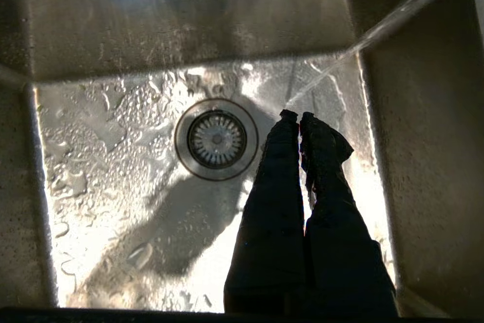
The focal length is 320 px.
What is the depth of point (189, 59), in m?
0.41
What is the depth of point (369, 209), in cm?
45.7
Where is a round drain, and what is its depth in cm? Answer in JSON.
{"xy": [216, 129], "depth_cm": 43.8}
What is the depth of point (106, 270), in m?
0.41
